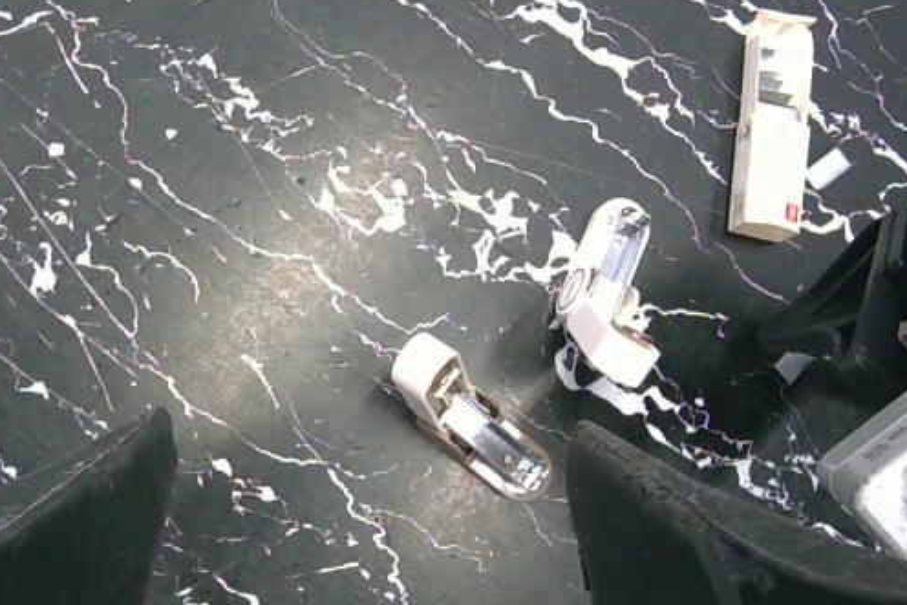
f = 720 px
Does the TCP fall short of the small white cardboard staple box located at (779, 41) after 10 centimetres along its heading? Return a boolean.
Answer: True
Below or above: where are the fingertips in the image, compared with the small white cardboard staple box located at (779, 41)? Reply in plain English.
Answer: The fingertips appear below the small white cardboard staple box located at (779, 41) in the image.
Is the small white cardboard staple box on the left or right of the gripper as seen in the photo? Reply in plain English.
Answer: For alignment with the small white cardboard staple box, the direction of travel is right.
